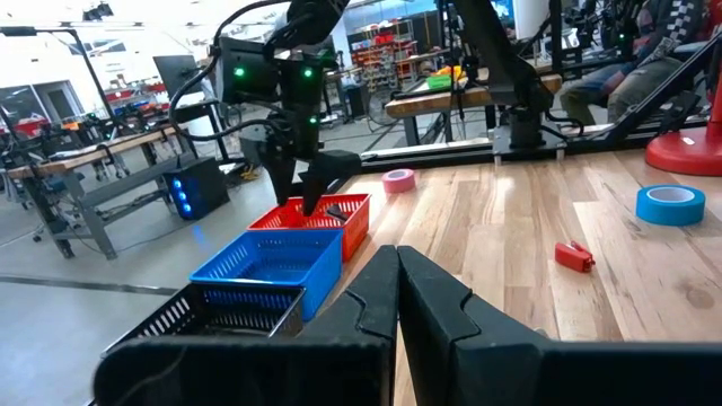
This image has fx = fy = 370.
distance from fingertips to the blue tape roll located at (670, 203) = 17.1 inches
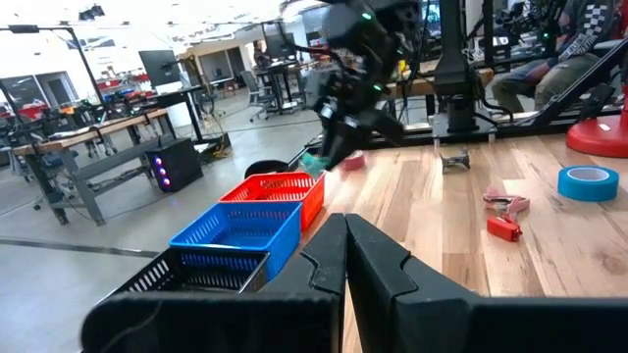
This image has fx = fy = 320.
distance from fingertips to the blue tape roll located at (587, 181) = 17.1 inches
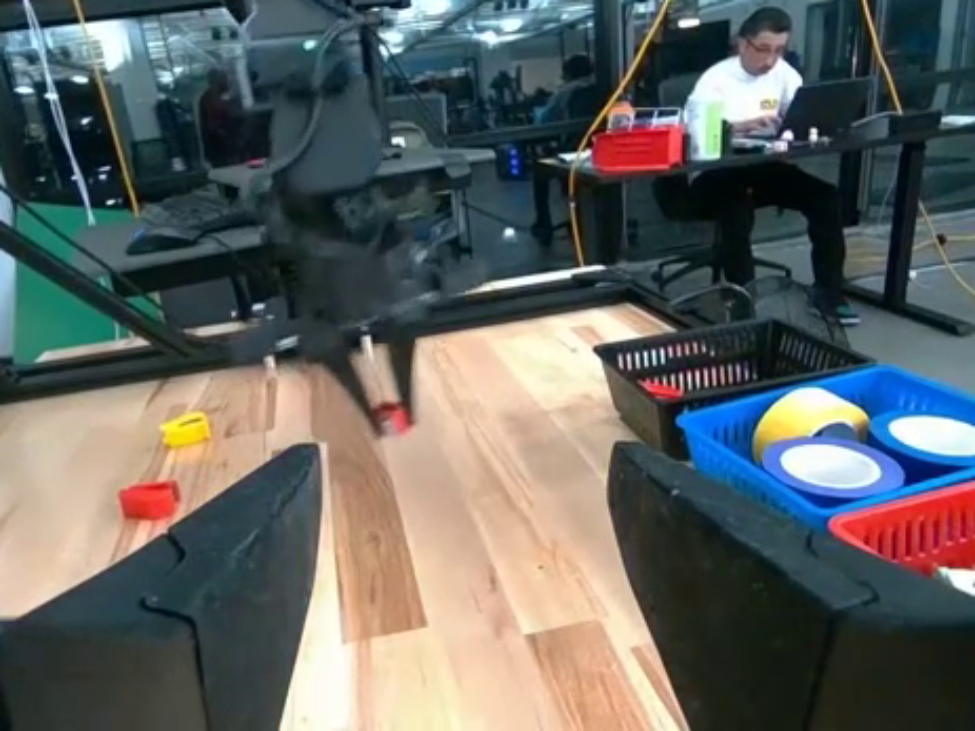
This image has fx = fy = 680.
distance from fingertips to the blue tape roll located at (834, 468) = 12.1 inches
